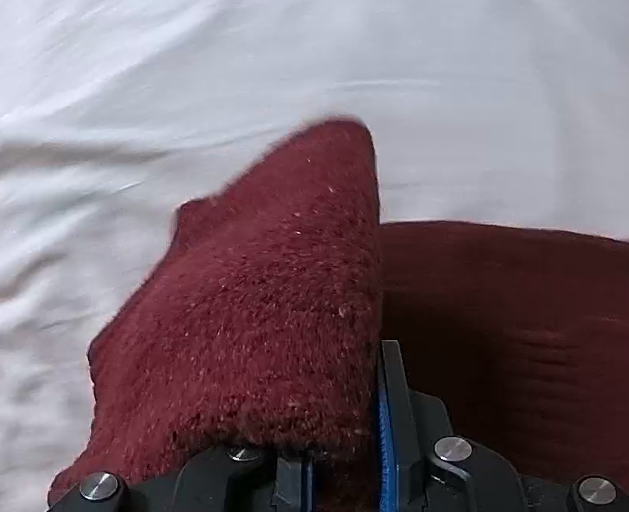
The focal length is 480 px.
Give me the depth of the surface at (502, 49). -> Around 416 millimetres.
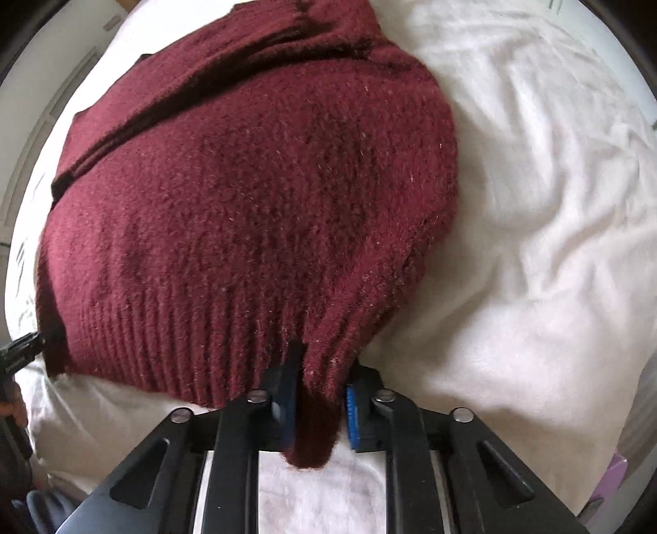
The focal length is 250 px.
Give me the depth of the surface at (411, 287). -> Around 99 millimetres.
